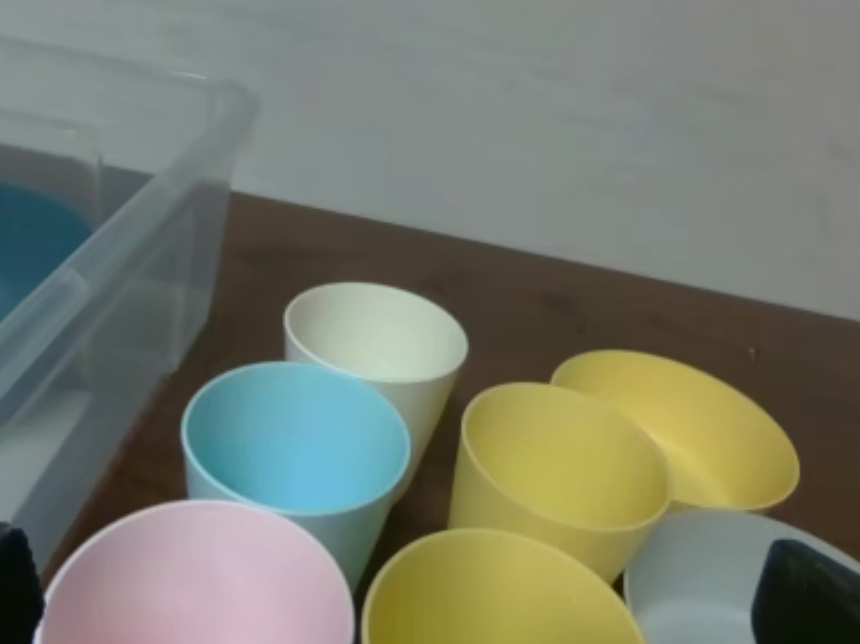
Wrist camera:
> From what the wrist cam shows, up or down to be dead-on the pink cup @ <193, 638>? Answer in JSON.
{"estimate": "down"}
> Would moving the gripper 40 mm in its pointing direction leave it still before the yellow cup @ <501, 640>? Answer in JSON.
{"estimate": true}
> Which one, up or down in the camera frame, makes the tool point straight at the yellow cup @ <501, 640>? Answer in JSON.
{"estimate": "down"}
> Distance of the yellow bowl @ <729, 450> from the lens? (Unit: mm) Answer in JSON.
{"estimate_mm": 390}
